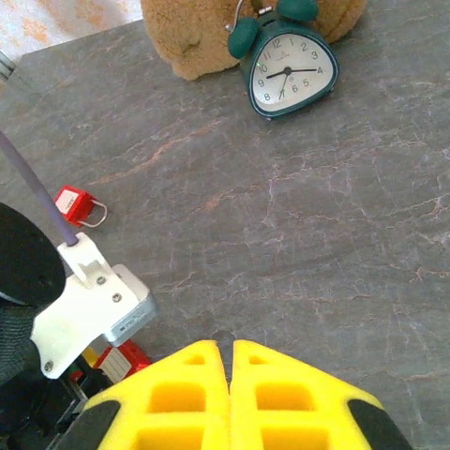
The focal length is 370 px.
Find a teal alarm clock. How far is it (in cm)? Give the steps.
Location: (289, 65)
Opposite edges: (240, 64), (322, 36)
Span in pixels = sqrt((322 - 240)**2 + (64 - 36)**2) = 87 px
True span ~ 7.5 cm
Depth = focal length * true span / span in pixels = 370 * 7.5 / 87 = 31.9 cm
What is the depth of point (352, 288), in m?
0.271
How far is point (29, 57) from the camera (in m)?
0.718
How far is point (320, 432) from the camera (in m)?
0.058
